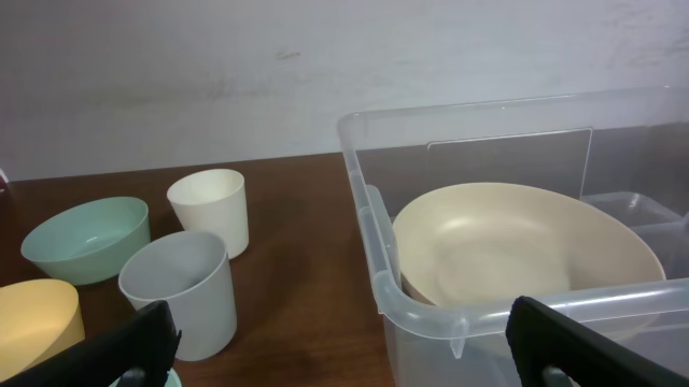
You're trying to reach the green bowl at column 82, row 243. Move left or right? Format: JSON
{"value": "left"}

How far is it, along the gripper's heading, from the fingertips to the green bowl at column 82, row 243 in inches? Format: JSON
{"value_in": 10.7}

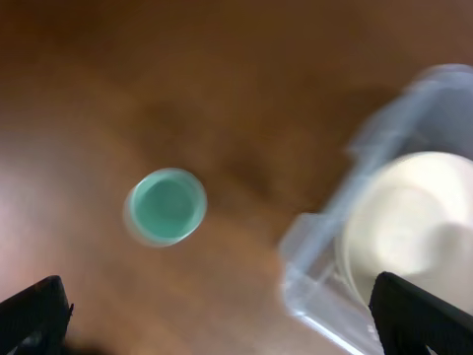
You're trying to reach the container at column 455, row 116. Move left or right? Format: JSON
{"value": "right"}

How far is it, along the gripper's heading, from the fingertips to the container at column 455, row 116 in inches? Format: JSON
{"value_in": 10.5}

